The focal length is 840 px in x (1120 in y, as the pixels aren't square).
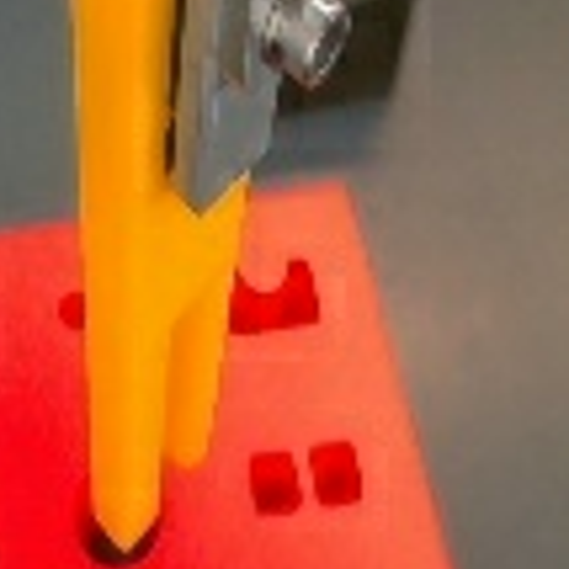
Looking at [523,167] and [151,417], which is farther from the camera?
[523,167]

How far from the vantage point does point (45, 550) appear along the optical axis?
1.013 ft

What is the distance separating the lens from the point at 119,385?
6.80 inches

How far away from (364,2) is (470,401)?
0.549 ft

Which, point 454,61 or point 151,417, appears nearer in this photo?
point 151,417

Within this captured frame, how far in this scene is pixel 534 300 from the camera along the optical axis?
46.0cm

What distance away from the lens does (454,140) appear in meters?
0.506

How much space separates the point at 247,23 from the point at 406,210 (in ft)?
1.201

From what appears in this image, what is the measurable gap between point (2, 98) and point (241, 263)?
19.3 cm

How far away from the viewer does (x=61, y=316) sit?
1.177 ft

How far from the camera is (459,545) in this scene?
39.2 centimetres

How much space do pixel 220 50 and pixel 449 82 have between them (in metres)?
0.427

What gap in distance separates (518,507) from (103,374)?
0.279m

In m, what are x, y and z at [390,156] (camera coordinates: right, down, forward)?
(0.058, -0.055, 0.494)

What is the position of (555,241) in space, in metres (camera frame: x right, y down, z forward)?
(0.141, -0.017, 0.481)

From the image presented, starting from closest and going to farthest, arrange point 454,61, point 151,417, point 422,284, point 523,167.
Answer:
1. point 151,417
2. point 422,284
3. point 523,167
4. point 454,61

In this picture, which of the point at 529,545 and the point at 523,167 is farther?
the point at 523,167

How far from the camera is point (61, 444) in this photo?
329 millimetres

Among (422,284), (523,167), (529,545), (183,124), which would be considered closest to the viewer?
(183,124)

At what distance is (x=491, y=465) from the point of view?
1.355 feet

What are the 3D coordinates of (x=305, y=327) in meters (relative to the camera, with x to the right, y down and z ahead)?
(0.008, 0.014, 0.372)

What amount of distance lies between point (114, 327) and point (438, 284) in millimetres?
316

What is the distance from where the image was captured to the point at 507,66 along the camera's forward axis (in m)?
0.541
